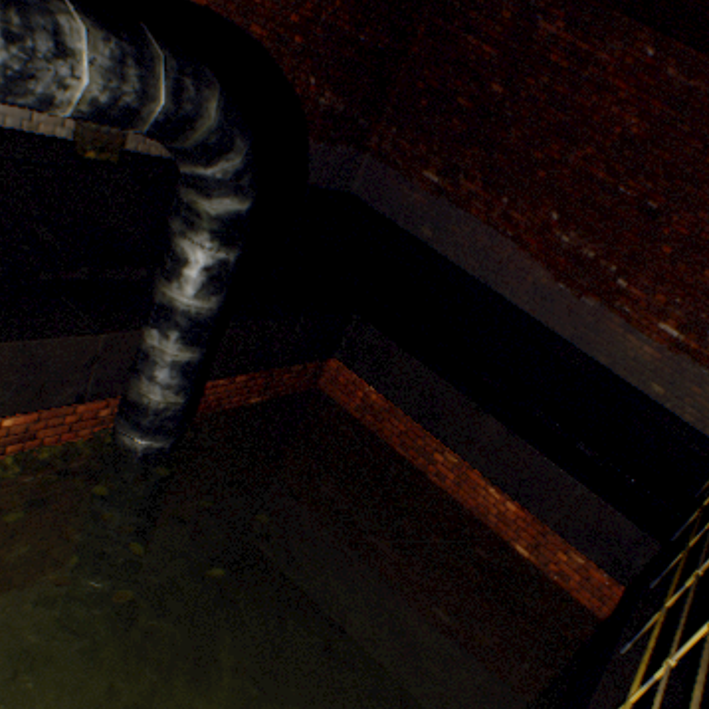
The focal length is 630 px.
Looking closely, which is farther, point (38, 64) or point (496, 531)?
point (496, 531)

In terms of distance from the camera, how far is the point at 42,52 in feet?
12.0

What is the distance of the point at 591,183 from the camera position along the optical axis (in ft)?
28.6

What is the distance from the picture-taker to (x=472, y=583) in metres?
7.81

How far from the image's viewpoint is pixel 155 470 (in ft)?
20.1

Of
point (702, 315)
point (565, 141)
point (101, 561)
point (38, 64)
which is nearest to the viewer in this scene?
point (38, 64)

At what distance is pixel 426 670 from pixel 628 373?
507 centimetres

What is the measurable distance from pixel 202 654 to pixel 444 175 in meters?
7.80

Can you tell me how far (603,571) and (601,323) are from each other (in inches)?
140

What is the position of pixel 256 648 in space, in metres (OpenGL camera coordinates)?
(-1.40, -4.32, -8.93)

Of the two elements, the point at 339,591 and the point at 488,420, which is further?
the point at 339,591

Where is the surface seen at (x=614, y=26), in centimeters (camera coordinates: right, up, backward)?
(337, 410, -839)

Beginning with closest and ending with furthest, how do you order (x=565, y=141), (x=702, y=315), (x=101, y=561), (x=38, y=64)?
(x=38, y=64) → (x=101, y=561) → (x=702, y=315) → (x=565, y=141)

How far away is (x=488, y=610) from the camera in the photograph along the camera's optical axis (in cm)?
771

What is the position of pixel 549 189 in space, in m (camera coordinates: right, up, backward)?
(2.79, 2.26, -9.04)

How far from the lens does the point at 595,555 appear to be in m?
6.77

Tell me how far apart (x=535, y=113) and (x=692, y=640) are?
774 centimetres

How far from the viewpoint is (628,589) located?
6.27 m

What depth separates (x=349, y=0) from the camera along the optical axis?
8705mm

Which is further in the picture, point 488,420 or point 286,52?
point 286,52

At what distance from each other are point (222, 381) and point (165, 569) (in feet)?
10.5

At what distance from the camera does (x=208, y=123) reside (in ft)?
15.1

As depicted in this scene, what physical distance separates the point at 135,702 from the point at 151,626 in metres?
0.98
